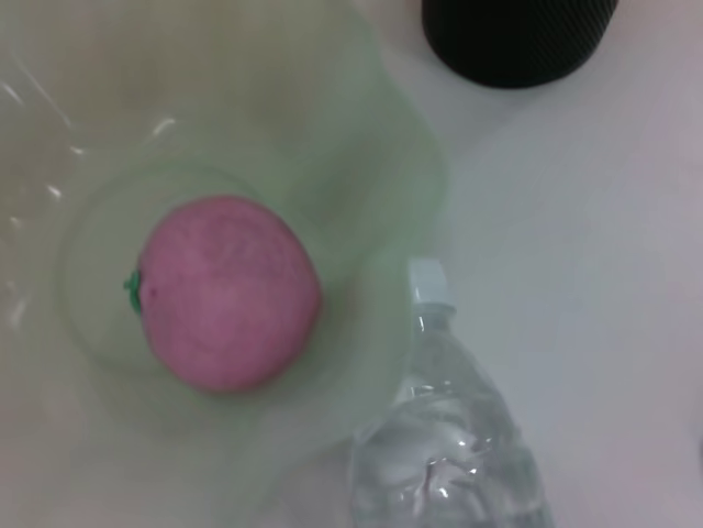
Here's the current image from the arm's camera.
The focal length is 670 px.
Would the surface at column 213, row 266 be farther from the viewpoint than the surface at column 547, row 430? (yes/no) Answer: No
Would the surface at column 468, row 327 be farther from the viewpoint than the surface at column 179, row 369? (yes/no) Answer: Yes
is the surface at column 190, row 204 closer than 20 inches to the camera
(yes/no) Answer: Yes
Estimate how far from the lens the surface at column 201, row 432 is. Give it in inches. Round it. Say it as you would aloud. Answer: Ten inches
How far is the surface at column 572, row 491 from where the picture was taken, in inches? Round it. Say it as you would aloud. Answer: Nine inches
How far apart are the surface at column 190, row 204 and the surface at column 201, row 432 in real space, point to point, in inches? Round it. Say it as you would aloud. Answer: Three inches
